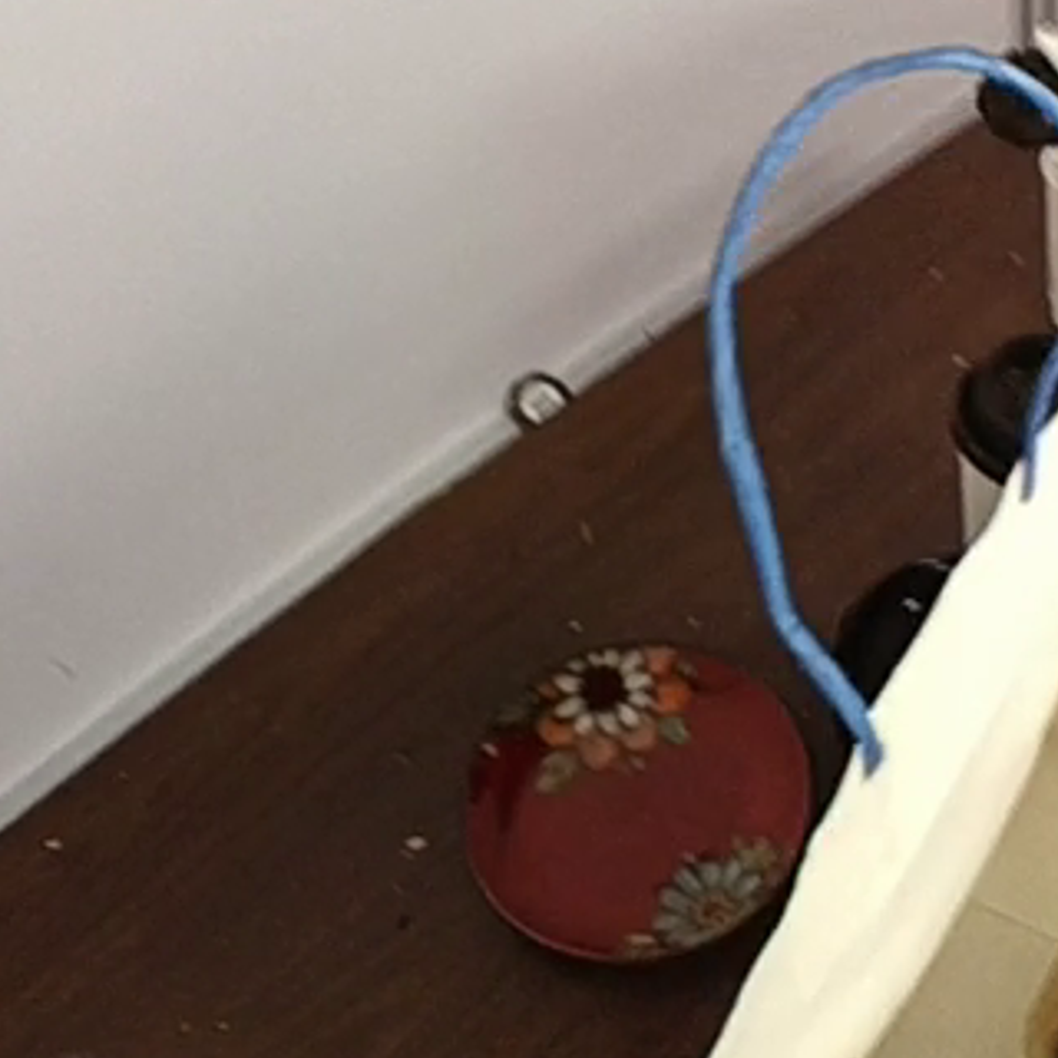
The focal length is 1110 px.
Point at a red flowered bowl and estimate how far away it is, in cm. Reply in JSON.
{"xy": [639, 814], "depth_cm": 48.9}
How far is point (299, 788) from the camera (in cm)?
54.3
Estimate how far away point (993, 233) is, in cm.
69.8
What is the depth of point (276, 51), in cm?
47.9
